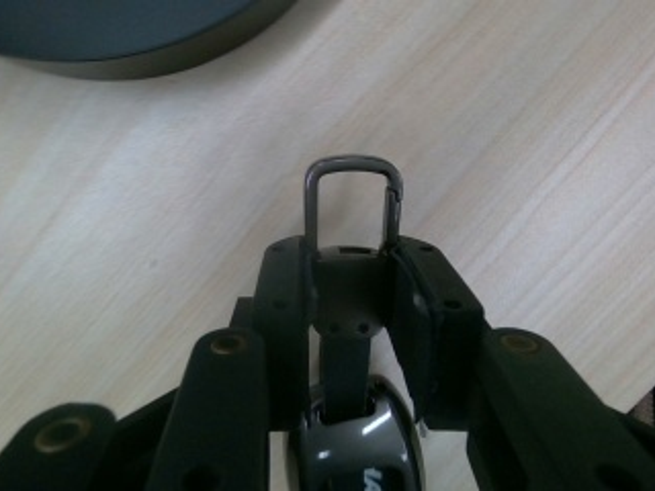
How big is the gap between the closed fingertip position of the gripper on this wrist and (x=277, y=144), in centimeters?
4.5

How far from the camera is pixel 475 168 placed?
0.14 m

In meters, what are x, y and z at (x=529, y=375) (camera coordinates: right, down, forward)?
(0.030, 0.019, 0.066)

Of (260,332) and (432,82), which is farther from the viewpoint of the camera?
(432,82)

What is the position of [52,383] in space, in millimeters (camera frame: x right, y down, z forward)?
(-87, 44, 136)

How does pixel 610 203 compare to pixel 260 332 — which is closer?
pixel 260 332

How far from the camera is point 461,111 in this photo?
5.36 inches

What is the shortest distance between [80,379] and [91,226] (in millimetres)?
50

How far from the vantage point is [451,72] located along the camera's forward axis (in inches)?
5.25

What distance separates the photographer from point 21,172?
122 millimetres

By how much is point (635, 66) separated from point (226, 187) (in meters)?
0.13

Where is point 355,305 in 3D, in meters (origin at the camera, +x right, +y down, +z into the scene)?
(0.006, 0.013, 0.100)

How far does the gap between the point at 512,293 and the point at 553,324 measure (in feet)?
0.06

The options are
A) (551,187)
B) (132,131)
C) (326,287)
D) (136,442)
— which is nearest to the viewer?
(136,442)

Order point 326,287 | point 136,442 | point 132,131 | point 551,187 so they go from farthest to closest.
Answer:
point 551,187 → point 132,131 → point 326,287 → point 136,442

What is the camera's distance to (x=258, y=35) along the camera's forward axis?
0.407ft

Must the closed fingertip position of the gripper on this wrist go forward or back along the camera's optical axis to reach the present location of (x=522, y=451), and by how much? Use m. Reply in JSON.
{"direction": "back", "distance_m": 0.056}

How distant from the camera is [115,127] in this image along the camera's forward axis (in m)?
0.12

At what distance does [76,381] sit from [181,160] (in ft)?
0.26

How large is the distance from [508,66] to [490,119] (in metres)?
0.02

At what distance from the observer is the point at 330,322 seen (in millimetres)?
98

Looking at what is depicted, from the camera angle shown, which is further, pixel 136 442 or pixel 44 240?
pixel 44 240

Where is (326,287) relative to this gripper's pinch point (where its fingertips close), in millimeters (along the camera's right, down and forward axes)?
(-5, 2, -16)

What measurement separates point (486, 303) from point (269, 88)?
9.7cm

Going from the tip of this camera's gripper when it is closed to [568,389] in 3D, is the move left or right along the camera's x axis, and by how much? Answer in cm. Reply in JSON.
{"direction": "right", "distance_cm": 2.9}

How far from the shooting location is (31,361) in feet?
0.44

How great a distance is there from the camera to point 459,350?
7.8 cm
